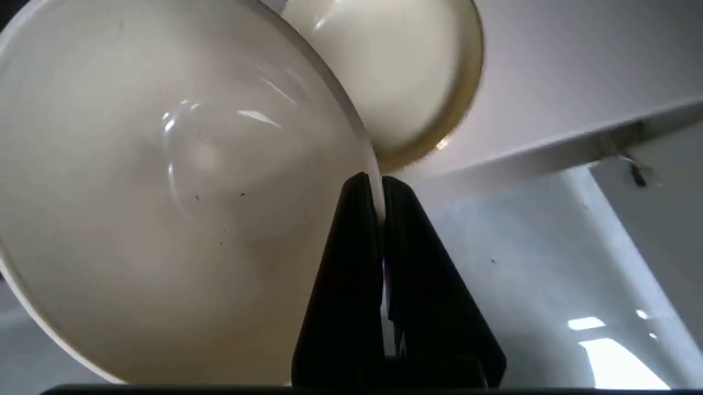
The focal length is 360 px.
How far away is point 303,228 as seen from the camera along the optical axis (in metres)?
0.18

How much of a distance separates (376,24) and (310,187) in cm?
12.9

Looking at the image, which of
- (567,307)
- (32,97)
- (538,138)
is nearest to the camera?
(32,97)

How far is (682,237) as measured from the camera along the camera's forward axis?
0.32m

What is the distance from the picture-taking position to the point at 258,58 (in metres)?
0.15

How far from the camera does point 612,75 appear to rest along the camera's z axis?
22.5 cm

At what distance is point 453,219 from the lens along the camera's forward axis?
2.089 feet

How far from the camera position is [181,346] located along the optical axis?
0.16 m

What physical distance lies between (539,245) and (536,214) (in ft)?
0.17

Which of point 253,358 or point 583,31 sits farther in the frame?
point 583,31

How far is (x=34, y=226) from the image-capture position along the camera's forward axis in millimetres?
152

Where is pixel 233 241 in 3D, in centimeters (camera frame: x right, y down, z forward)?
(-6.2, 2.5, 19.2)

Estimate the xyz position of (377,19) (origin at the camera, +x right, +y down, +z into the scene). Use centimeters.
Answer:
(1.7, -11.5, 23.4)

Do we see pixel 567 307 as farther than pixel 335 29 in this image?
Yes

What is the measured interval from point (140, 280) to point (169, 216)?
0.03 meters

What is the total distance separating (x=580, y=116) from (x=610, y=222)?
1.438 feet

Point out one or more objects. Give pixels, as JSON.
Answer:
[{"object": "cream dish", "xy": [417, 77]}]

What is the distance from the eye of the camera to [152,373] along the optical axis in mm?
153
